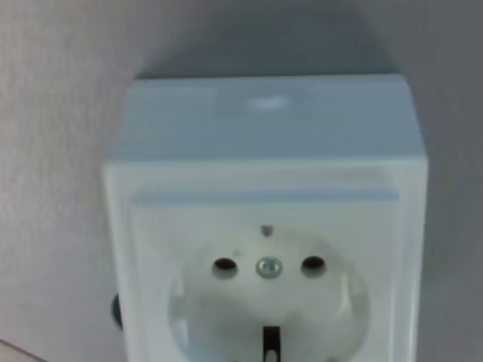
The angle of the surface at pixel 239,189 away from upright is 69 deg.
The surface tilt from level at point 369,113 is 87 deg.
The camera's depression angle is 64 deg.
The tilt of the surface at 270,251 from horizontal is 14 deg.
